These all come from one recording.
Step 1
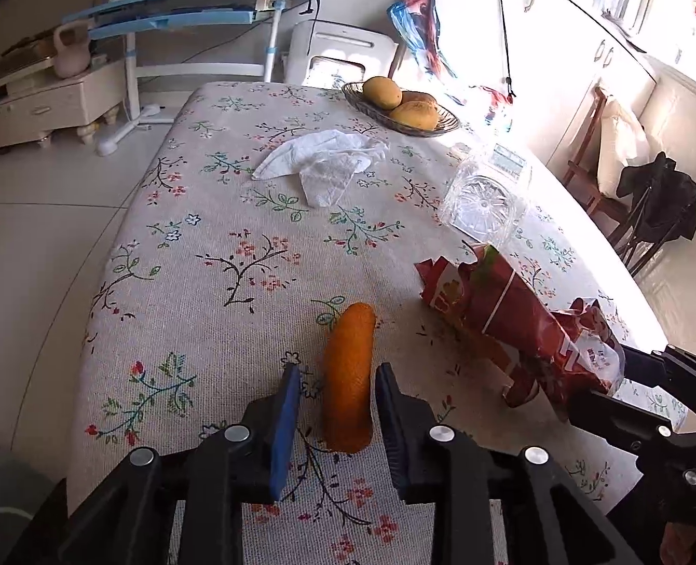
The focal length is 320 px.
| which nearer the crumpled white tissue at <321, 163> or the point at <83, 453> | The point at <83, 453> |
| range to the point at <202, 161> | 208 mm |
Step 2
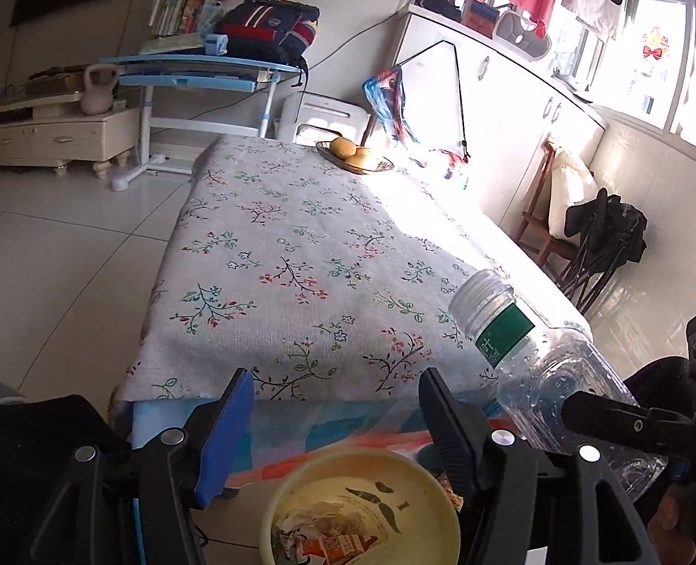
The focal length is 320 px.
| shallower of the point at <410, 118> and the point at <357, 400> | The point at <357, 400> |
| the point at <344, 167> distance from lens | 525 mm |
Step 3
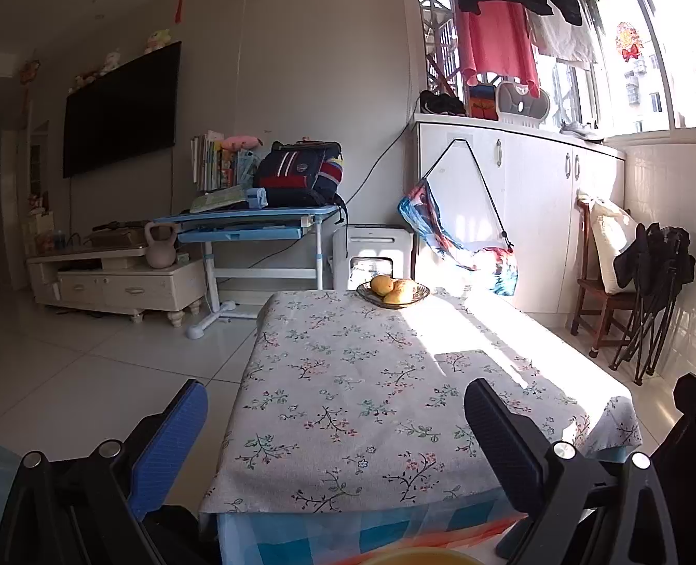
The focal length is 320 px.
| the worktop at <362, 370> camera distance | 403 mm |
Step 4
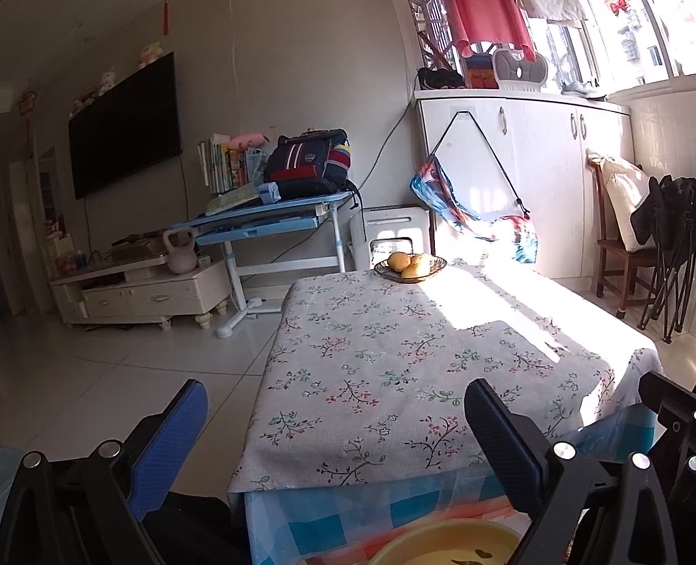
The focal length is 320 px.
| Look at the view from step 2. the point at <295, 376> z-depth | 204 mm |
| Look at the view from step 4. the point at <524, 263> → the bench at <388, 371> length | 1268 mm |
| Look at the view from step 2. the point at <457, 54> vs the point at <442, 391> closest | The point at <442, 391> |
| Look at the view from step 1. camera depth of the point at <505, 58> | 854 mm |
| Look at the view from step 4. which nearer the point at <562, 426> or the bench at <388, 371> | The point at <562, 426> |
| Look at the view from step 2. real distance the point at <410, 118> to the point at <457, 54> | 376 mm |
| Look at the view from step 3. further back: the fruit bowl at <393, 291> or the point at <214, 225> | The point at <214, 225> |
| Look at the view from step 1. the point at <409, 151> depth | 295 mm |
